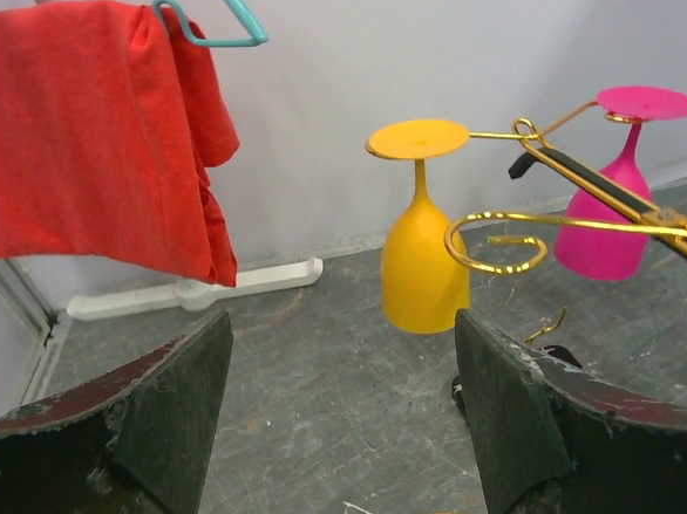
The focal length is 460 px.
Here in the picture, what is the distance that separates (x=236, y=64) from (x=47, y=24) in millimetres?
232

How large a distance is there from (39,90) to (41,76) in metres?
0.01

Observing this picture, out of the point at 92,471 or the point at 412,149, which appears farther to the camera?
the point at 412,149

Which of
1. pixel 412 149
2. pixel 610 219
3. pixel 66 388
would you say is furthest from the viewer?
pixel 66 388

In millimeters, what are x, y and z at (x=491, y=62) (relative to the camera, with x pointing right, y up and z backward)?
(191, 250, -584)

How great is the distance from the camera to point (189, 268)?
16.00 inches

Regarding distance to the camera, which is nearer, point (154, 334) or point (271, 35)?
point (271, 35)

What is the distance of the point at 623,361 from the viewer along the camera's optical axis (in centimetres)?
50.2

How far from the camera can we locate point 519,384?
0.09m

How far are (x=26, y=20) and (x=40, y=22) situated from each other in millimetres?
14

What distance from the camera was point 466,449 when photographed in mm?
447

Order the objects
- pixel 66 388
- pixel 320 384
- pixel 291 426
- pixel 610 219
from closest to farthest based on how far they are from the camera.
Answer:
pixel 610 219 < pixel 291 426 < pixel 320 384 < pixel 66 388

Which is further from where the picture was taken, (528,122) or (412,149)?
(528,122)

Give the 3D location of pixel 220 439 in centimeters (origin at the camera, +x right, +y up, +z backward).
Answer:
(-13.2, -19.7, -48.9)

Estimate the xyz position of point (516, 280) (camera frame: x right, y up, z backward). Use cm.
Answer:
(23.7, -3.2, -62.3)

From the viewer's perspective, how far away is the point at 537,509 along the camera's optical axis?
0.08m

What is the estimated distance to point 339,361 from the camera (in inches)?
21.71

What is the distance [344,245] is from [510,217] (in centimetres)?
46.1

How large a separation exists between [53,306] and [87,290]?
6.2cm

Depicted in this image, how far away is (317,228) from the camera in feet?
2.25

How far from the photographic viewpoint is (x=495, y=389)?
0.11 metres

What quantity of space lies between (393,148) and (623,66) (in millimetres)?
491

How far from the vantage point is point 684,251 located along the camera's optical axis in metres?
0.23
